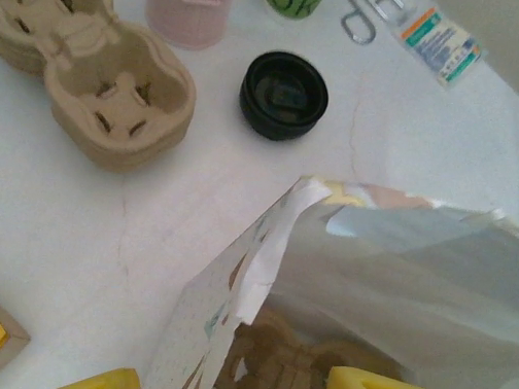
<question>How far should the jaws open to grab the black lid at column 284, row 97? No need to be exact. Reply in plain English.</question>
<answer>To fit around the black lid at column 284, row 97, the fingers should spread 9 cm.</answer>
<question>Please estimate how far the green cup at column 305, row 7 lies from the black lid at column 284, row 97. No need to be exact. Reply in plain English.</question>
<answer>distance from the green cup at column 305, row 7 to the black lid at column 284, row 97 is roughly 12 cm</answer>
